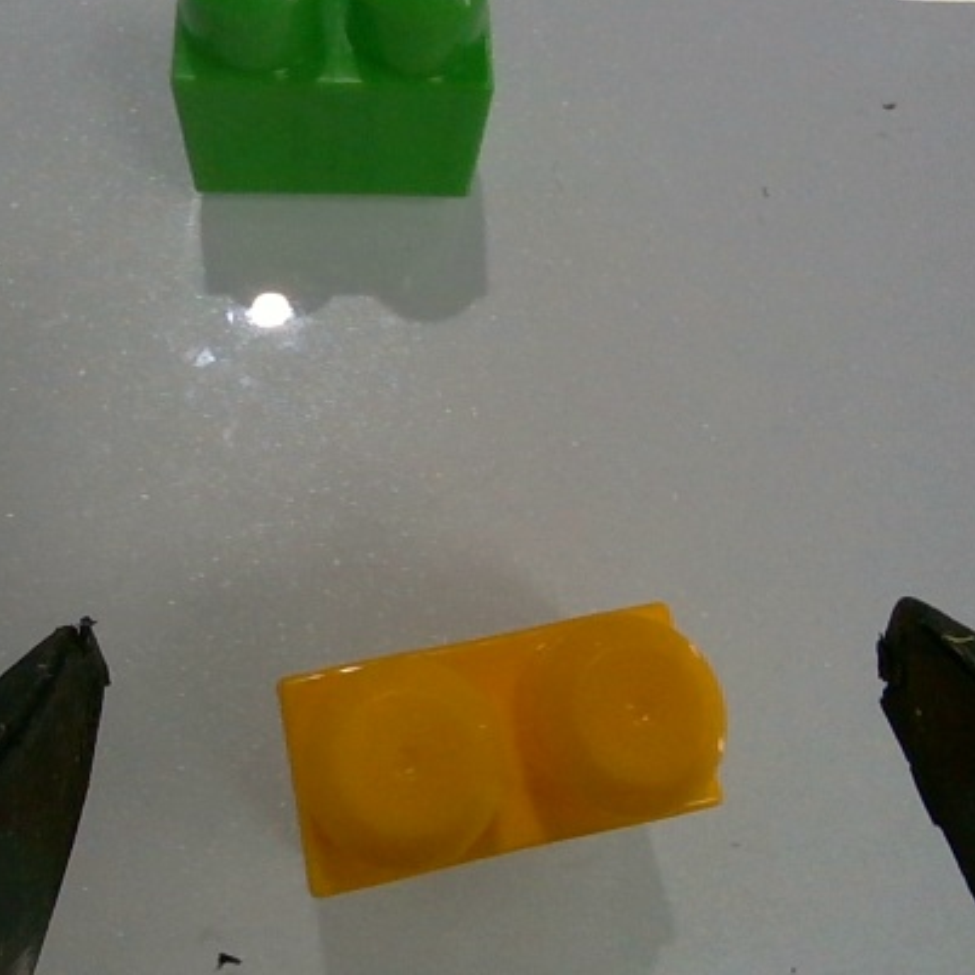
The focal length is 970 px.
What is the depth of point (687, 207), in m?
0.24
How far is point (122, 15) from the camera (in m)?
0.25
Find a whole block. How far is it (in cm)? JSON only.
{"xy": [505, 745], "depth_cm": 13.3}
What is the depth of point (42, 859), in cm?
8.6
